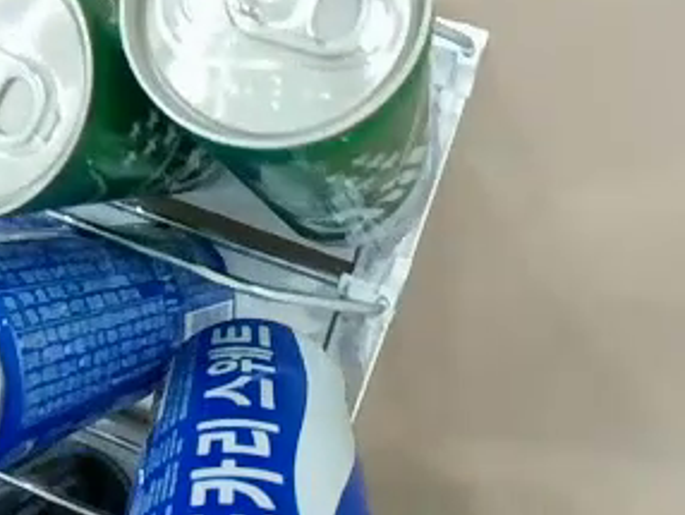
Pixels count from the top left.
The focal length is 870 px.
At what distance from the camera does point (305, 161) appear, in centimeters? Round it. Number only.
14

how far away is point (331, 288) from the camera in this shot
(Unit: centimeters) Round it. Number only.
28

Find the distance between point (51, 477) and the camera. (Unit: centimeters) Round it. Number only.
25

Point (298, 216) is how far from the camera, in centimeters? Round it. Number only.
21

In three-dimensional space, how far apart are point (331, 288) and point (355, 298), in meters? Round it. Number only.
0.01

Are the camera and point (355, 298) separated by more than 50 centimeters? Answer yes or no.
no

